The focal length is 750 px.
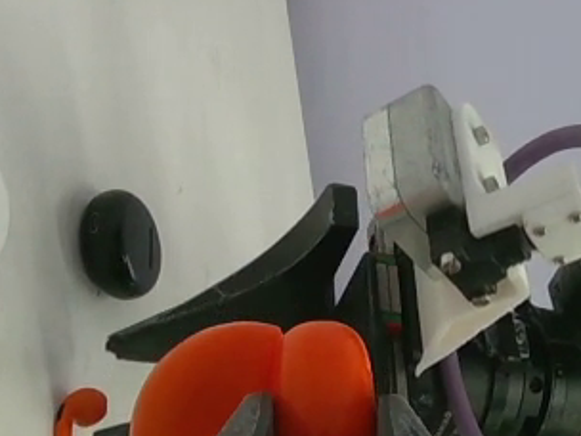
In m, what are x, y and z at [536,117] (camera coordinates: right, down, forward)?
(0.274, -0.111, 0.834)

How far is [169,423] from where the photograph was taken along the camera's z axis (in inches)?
5.98

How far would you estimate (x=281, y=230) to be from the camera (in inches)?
26.56

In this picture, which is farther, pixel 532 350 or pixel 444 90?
pixel 444 90

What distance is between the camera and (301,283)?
27.3 cm

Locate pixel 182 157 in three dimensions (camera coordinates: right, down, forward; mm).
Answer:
(-65, -35, 465)

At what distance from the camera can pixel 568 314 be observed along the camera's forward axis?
0.841ft

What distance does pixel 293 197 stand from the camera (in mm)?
739

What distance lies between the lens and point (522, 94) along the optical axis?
83.9 cm

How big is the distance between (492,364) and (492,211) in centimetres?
8.7

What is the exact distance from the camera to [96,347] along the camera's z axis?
0.323 metres

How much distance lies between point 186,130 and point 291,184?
270 millimetres

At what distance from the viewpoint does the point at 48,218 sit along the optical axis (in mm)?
307

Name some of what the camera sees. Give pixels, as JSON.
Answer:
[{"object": "orange rounded plastic charging case", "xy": [201, 429]}]

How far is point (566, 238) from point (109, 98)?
256 mm

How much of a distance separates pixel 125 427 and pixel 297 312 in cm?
7.7

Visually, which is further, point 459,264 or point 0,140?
point 0,140

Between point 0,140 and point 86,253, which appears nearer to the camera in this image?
point 0,140
